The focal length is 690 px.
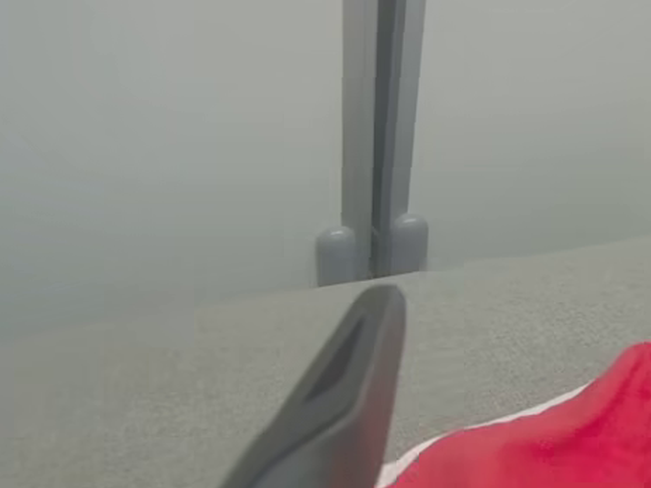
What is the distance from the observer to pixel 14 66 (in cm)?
52.9

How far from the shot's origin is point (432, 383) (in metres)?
0.332

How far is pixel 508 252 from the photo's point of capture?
0.750 metres

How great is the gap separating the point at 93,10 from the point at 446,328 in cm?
32.7

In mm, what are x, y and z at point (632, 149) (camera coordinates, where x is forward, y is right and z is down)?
(706, 325, -102)

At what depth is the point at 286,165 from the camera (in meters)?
0.618

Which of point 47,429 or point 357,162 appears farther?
point 357,162

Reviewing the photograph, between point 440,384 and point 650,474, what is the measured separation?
114mm

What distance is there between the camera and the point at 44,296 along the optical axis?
2.087ft

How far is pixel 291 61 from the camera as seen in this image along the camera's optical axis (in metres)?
0.568

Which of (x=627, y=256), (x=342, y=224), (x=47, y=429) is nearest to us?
(x=47, y=429)

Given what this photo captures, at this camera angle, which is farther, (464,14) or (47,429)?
(464,14)

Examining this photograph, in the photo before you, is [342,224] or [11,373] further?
[342,224]

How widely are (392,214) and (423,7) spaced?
0.659 feet

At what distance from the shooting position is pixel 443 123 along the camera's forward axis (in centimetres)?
64.3

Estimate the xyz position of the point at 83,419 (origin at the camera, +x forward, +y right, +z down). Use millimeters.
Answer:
(333, -95, 72)

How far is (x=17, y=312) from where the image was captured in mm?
639

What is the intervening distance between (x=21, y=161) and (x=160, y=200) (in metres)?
0.095

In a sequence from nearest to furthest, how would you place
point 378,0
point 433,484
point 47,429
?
point 433,484, point 47,429, point 378,0

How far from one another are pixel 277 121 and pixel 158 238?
0.135m

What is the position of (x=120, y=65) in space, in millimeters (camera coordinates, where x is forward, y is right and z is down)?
(543, -138, -126)

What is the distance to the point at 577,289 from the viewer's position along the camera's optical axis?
1.308ft

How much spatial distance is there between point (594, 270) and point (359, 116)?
27.1 cm
